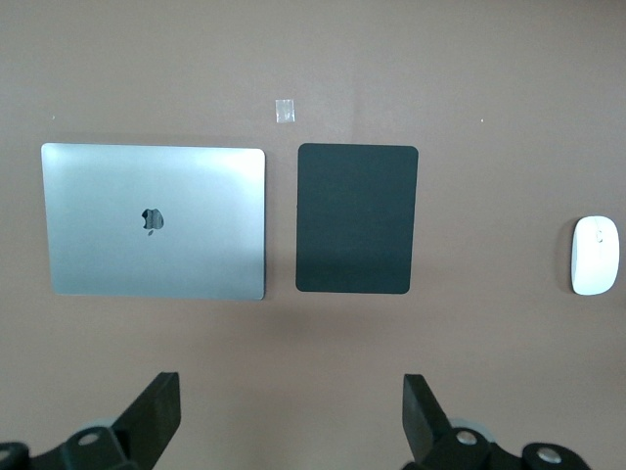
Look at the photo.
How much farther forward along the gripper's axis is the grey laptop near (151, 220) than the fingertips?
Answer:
36.4 cm
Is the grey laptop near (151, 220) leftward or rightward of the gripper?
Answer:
Left
